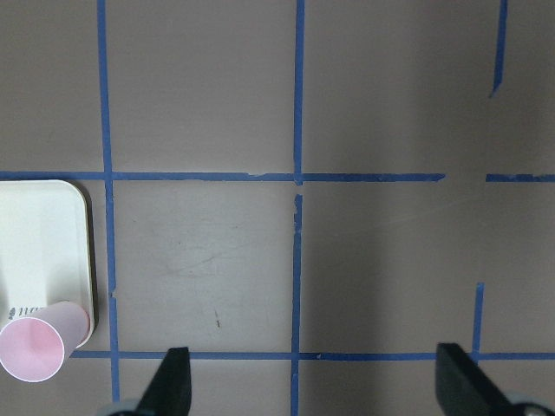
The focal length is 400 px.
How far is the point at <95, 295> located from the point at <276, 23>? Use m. 0.415
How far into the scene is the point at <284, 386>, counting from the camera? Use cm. 54.4
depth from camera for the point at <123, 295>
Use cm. 52.9
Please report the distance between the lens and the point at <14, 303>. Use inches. 20.8
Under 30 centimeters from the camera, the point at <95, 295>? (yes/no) No.
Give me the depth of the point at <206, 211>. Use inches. 20.3
